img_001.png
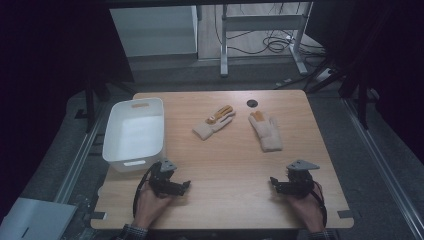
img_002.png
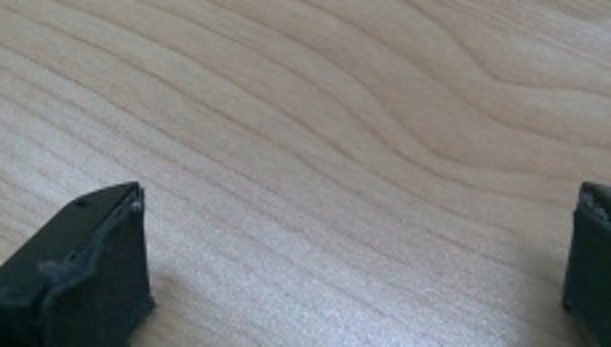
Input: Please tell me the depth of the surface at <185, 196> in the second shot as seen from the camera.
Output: 11.7 centimeters
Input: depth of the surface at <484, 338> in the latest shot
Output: 10.5 centimeters
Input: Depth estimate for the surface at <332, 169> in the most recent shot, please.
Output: 12.0 centimeters
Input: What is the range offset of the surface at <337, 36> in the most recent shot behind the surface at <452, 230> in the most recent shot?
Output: 2.4 centimeters
